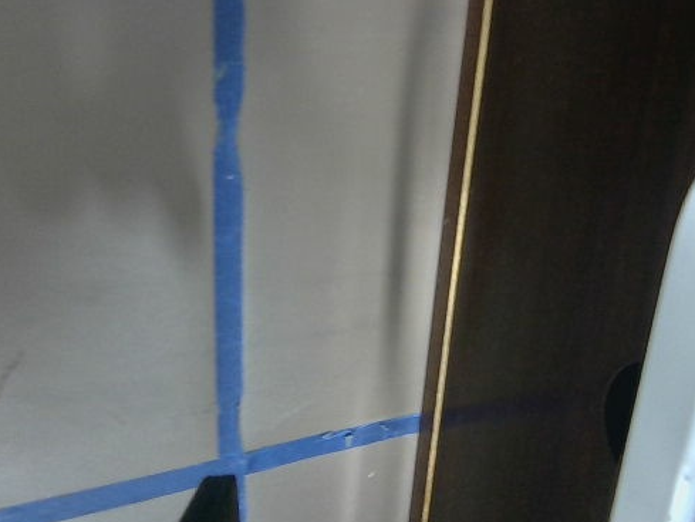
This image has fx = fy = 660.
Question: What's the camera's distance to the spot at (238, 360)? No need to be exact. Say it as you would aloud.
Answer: Twenty-five centimetres.

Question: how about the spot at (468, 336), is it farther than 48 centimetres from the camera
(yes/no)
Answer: No.

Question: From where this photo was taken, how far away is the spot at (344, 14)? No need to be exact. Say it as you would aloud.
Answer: Twenty-two centimetres.

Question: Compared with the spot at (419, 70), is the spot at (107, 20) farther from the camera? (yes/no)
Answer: No.

